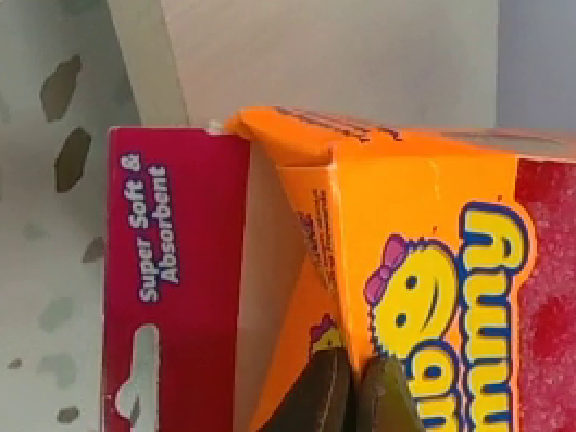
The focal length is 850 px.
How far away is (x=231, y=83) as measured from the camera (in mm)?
217

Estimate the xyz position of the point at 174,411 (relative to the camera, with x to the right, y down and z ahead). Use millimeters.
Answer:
(-21, 37, 161)

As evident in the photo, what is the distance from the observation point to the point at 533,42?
554 millimetres

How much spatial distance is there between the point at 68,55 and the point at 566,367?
0.167m

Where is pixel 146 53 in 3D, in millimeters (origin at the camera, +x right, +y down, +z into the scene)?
(-31, -37, 199)

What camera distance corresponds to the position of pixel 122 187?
6.03 inches

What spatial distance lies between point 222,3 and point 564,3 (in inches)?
16.05

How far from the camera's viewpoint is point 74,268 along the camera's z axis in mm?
283

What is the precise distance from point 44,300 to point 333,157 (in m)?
0.169

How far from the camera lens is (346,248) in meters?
0.135

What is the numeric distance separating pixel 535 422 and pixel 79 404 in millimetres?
177

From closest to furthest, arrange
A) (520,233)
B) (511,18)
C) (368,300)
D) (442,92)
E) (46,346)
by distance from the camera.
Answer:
(368,300), (520,233), (46,346), (442,92), (511,18)

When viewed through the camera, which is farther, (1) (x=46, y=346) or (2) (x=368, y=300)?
(1) (x=46, y=346)

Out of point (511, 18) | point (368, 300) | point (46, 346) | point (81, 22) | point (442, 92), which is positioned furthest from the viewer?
point (511, 18)

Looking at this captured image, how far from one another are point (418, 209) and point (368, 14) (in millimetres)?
140

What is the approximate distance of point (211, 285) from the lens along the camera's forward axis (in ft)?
0.518

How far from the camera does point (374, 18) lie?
27.3 centimetres

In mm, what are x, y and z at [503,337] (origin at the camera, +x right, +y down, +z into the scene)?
(43, 24, 164)

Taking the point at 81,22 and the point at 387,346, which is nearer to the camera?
the point at 387,346

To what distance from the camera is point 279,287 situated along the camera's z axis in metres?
0.159

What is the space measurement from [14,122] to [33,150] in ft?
0.038

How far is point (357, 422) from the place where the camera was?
0.114m

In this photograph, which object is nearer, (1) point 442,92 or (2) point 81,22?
(2) point 81,22
